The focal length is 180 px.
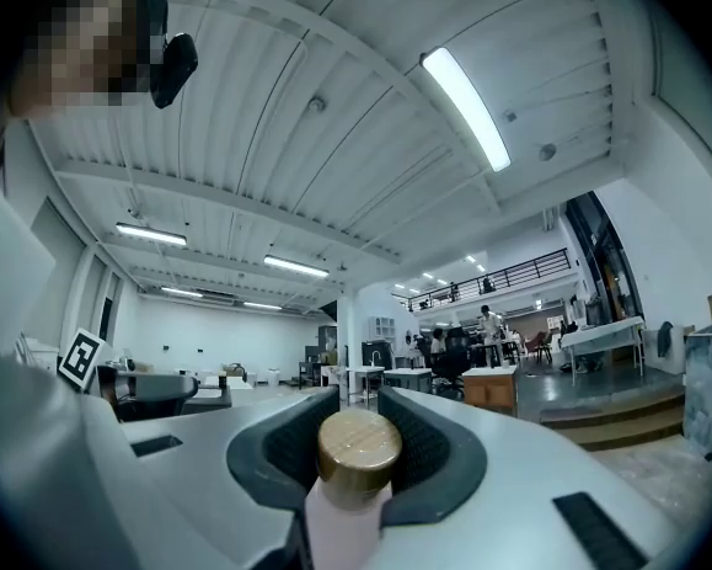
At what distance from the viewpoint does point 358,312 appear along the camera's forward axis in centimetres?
455.9

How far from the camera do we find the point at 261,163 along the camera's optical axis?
1590 millimetres

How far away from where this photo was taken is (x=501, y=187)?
1857 millimetres

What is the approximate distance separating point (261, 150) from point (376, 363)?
13.019 ft

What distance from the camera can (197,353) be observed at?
4.58 m

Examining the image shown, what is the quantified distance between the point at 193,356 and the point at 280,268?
431.2 cm

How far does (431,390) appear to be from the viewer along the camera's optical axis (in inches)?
99.10

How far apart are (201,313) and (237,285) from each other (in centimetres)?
194.5

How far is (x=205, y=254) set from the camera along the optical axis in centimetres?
308.7

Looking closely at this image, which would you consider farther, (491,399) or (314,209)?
(314,209)

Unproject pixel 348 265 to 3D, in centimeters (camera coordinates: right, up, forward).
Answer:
(-15.4, 41.3, 386.8)

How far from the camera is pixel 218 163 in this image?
4.850ft

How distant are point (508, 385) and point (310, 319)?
614.0 centimetres

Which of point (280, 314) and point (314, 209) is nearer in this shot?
point (314, 209)

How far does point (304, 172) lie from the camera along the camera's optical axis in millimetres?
1778

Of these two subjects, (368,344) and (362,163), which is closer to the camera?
(362,163)

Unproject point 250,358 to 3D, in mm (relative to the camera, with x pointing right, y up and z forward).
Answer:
(-3489, -2389, 5345)
